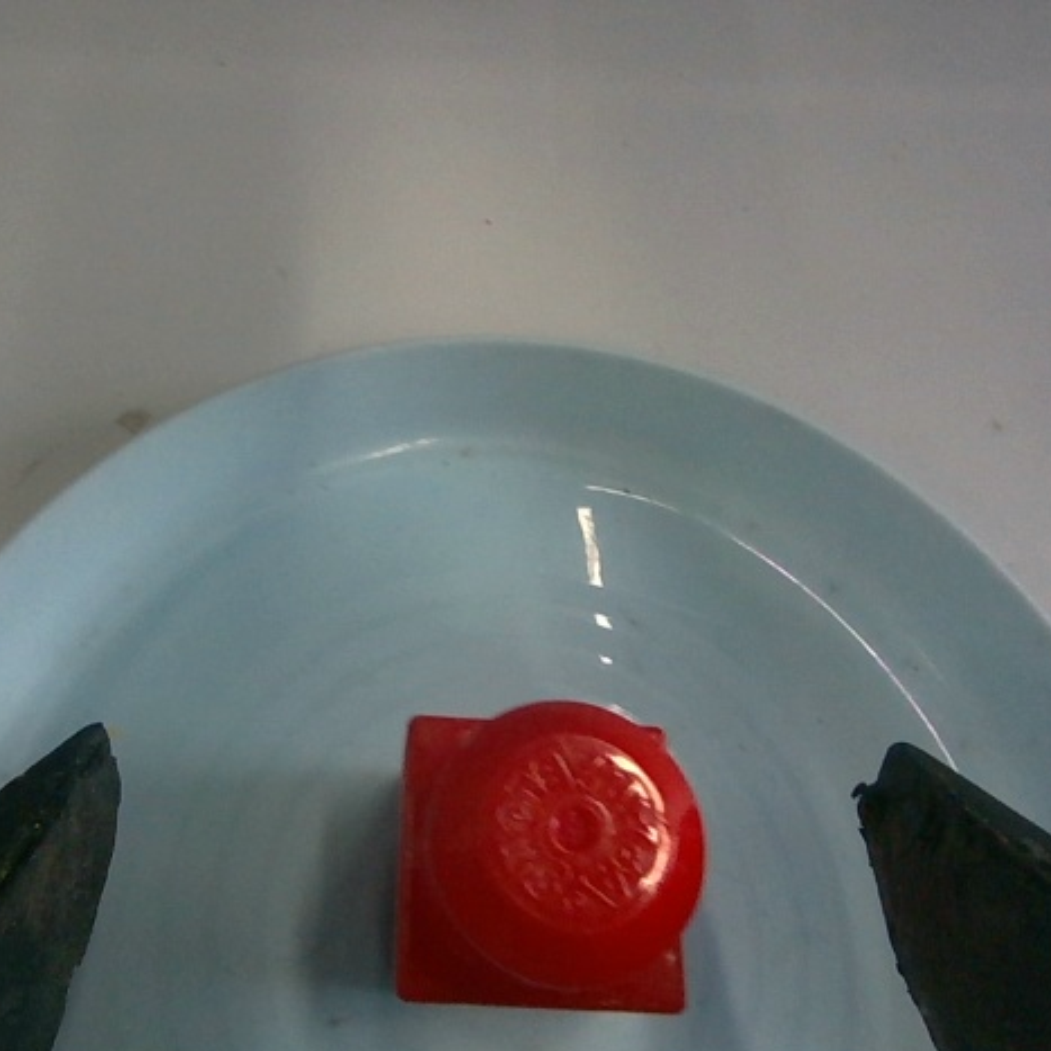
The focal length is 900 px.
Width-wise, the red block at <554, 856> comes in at 0.033 meters.
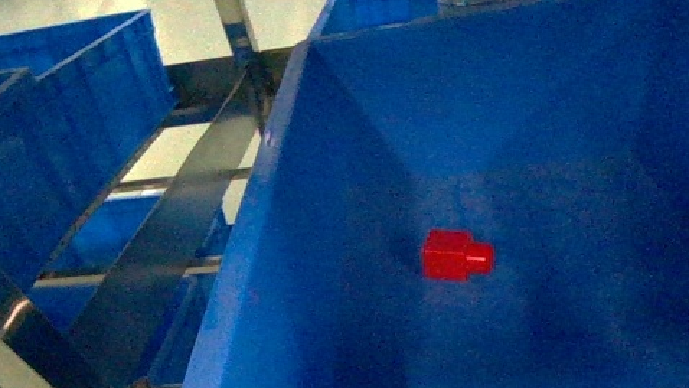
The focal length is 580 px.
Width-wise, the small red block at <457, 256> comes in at 0.061 meters.
